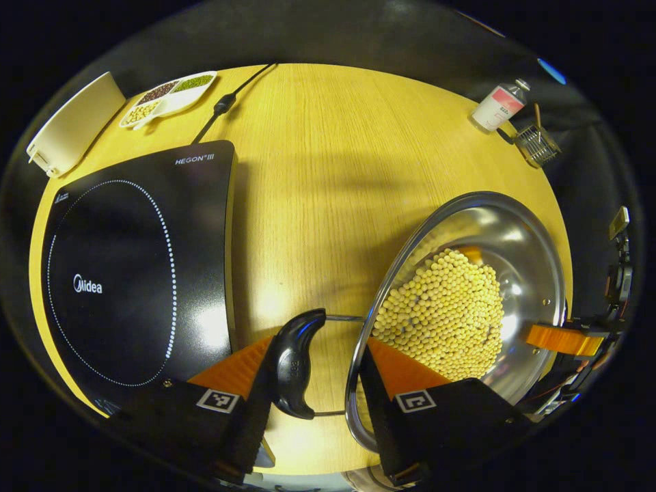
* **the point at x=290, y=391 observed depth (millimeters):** 94
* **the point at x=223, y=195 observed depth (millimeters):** 145
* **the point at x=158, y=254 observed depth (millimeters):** 126
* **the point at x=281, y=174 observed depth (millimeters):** 196
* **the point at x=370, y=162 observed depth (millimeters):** 216
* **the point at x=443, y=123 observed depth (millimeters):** 264
